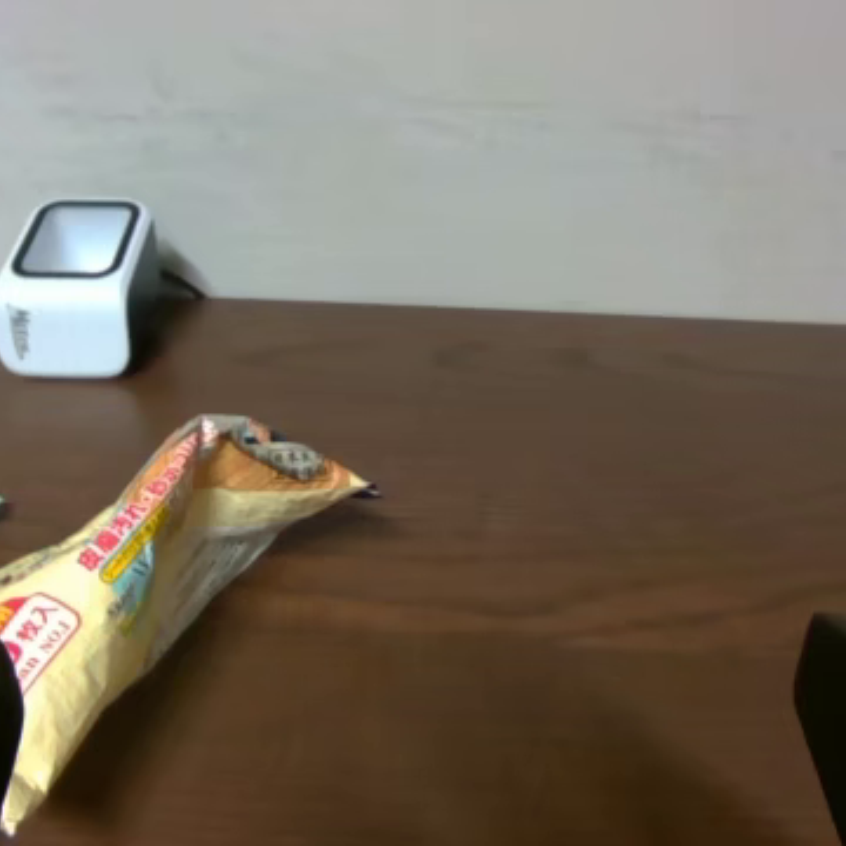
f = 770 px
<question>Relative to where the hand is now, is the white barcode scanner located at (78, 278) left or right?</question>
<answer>left</answer>
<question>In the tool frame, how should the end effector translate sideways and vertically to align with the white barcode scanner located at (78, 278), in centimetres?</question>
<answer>left 20.0 centimetres, down 4.7 centimetres</answer>
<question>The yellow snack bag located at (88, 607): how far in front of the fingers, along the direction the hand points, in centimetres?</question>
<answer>11.7 centimetres</answer>
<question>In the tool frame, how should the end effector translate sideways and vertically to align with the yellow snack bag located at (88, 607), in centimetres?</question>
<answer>left 9.5 centimetres, down 8.0 centimetres</answer>
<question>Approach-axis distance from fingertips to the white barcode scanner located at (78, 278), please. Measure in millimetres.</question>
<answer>399 millimetres</answer>
